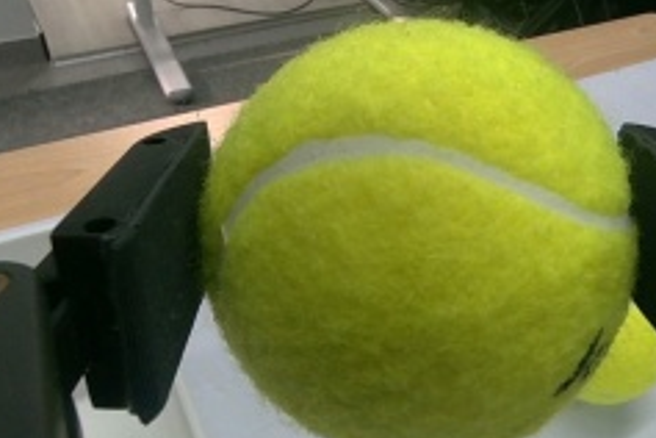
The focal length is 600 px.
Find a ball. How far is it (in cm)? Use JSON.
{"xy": [416, 239], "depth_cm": 7.9}
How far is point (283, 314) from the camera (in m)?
0.085
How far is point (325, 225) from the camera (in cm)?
8.1
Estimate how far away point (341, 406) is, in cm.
8.8
